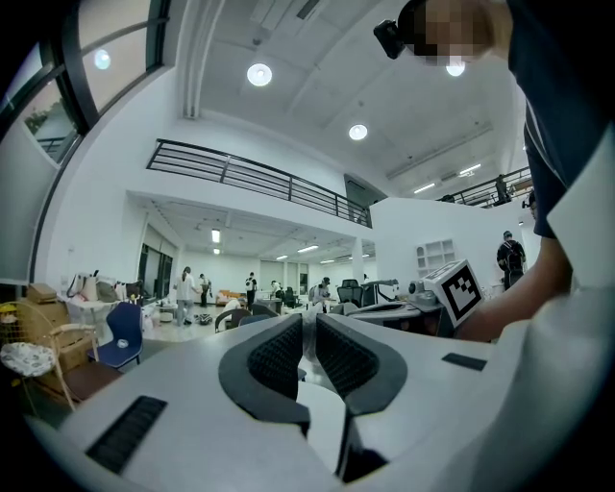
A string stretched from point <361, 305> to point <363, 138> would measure 7.21 m.
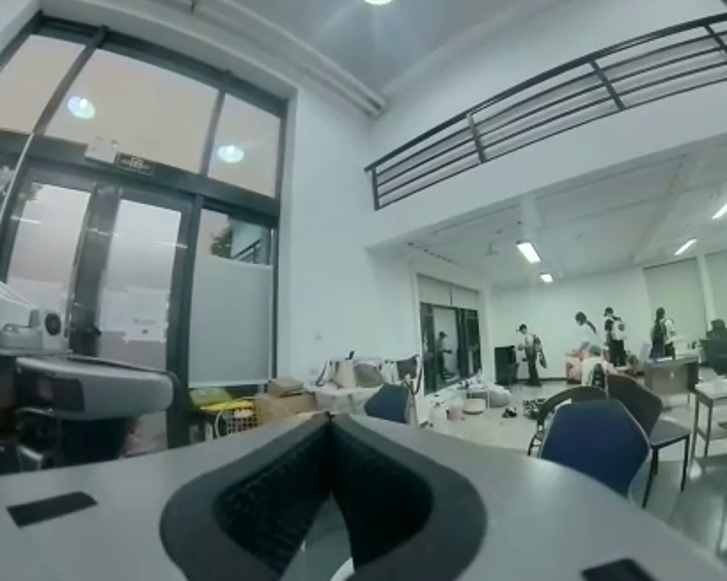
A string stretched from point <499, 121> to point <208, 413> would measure 5.21 m.
